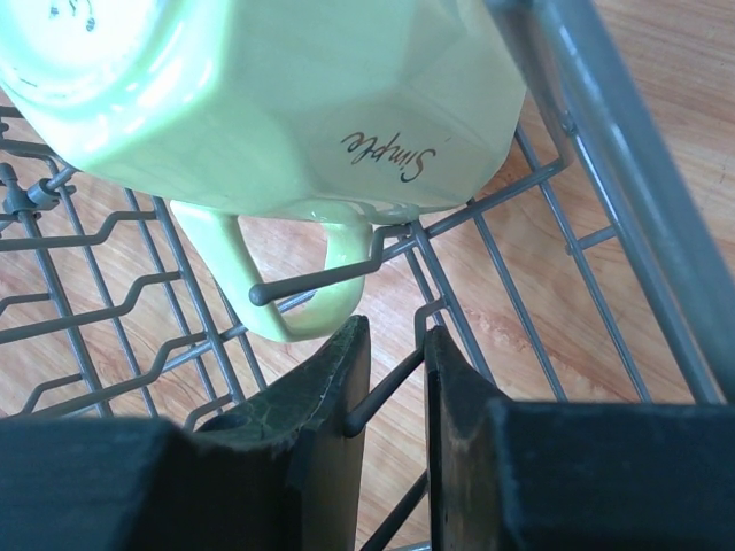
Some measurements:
Pushing a blind up over this picture from the bottom, which disappears first: the mug near (324, 111) or the handle near (211, 229)?
[1] the handle [2] the mug
-> [1]
To push the handle near (211, 229) closer to the mug near (324, 111), which way in the camera image should the gripper shove it, right or left?
[1] left [2] right
-> [2]
With col = int(2 * x / width), which index would the handle near (211, 229) get, column 0 or column 1?
[1] column 1 [2] column 0
-> [2]
